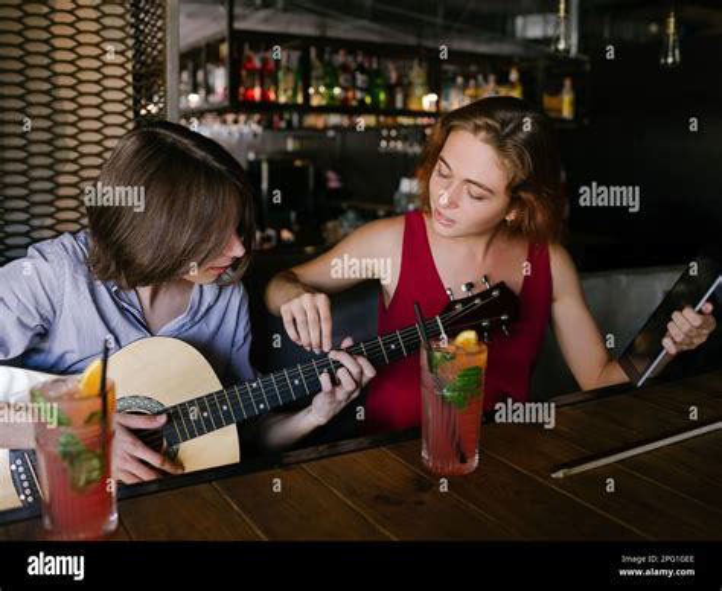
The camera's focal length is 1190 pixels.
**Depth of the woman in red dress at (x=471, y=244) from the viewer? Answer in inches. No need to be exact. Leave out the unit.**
91

